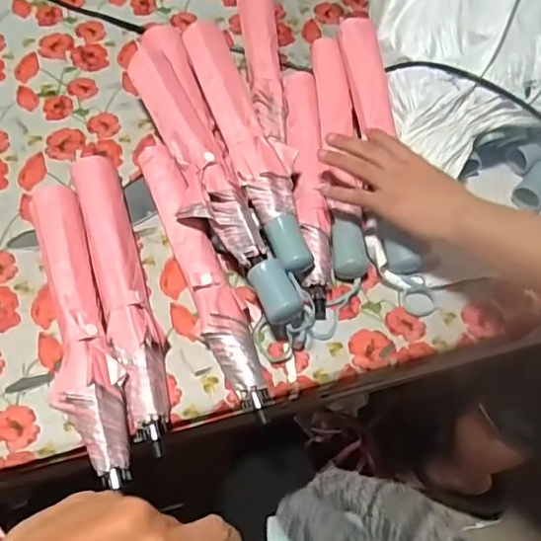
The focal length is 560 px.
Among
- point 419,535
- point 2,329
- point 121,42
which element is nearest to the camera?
point 419,535

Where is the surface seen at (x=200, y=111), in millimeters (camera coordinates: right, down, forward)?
(-85, -195, 687)

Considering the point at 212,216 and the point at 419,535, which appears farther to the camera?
the point at 212,216

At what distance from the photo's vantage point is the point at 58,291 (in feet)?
1.822

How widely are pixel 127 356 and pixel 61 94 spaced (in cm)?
40.4

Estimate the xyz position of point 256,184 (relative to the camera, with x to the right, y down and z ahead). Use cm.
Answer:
(-1.6, -9.4, 60.8)

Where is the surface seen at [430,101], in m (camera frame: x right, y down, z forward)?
(0.195, -0.206, 0.680)

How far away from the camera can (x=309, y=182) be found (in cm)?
65.3

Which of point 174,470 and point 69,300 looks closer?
point 69,300

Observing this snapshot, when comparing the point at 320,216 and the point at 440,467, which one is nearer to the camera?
the point at 320,216

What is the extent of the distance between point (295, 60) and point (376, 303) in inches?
15.64

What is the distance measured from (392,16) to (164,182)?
0.376m

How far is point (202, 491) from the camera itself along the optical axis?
1.123m

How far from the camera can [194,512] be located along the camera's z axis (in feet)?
3.661

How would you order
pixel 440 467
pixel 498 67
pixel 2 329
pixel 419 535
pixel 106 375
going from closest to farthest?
pixel 419 535, pixel 106 375, pixel 2 329, pixel 498 67, pixel 440 467

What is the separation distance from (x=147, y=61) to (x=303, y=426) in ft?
2.849

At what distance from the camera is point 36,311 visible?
58.6cm

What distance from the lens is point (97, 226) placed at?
602 millimetres

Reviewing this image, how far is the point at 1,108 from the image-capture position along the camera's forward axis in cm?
72.3

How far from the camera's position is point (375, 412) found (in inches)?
51.06

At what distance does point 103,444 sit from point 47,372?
106 mm

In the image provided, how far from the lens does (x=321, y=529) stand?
29.5cm

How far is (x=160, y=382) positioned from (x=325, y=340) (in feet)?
0.580
